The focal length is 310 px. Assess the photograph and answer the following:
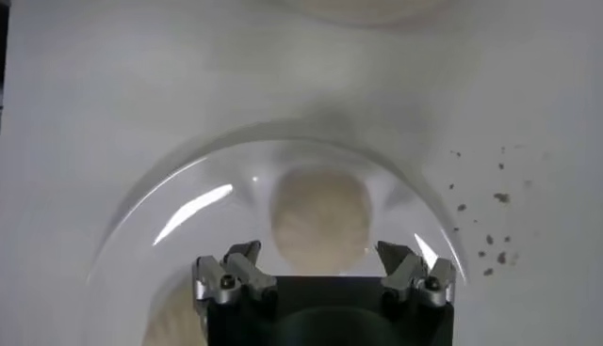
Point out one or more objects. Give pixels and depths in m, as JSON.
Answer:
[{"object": "bun", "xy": [319, 220], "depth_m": 0.266}]

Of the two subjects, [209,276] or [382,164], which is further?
[382,164]

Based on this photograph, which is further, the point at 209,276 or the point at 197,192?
the point at 197,192

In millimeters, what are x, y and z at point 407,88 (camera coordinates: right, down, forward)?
(95, -82, 290)

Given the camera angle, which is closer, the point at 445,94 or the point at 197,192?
the point at 197,192

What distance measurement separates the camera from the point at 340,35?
286mm

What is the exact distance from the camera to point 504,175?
11.71 inches

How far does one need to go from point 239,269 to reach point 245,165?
0.11 metres

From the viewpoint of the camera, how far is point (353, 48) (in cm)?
28.6

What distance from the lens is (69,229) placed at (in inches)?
10.01

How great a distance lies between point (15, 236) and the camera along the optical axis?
250 mm

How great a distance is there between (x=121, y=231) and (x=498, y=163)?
1.112 ft

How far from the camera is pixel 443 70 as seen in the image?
0.29 metres

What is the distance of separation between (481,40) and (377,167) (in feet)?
0.56

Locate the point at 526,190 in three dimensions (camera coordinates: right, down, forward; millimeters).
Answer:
(213, 13, 299)

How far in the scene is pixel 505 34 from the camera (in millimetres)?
303

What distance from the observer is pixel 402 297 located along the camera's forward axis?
0.486ft

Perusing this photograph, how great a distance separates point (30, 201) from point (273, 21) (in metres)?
0.26
